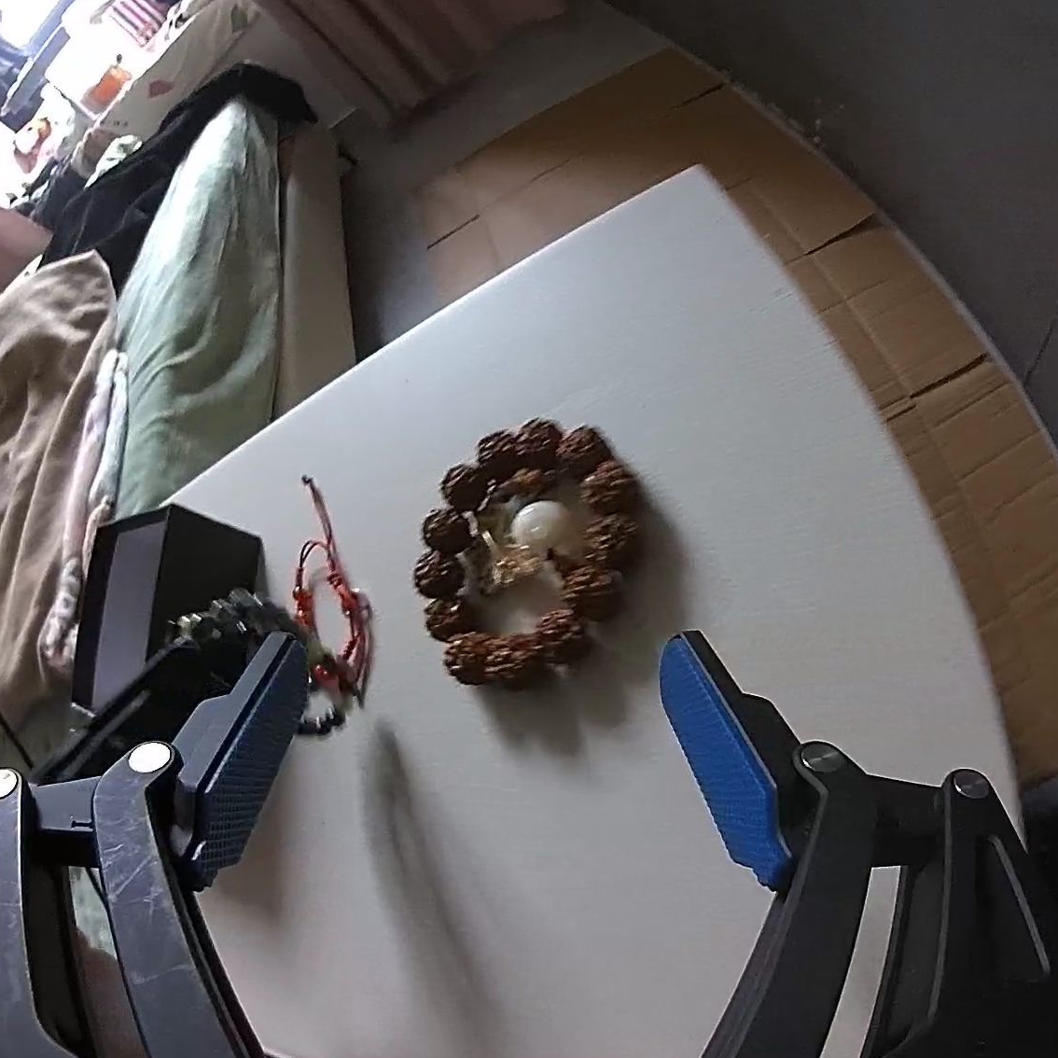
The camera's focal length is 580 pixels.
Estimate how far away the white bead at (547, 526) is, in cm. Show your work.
True size: about 1.9 cm
Endpoints: (515, 515), (570, 535)
Size in pixels = sqrt((570 - 515)^2 + (535 - 515)^2) = 59 px
Distance = focal length * true size / size in pixels = 580 * 1.9 / 59 = 18.7 cm
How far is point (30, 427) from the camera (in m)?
0.496
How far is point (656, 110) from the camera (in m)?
0.868
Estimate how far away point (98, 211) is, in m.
0.839
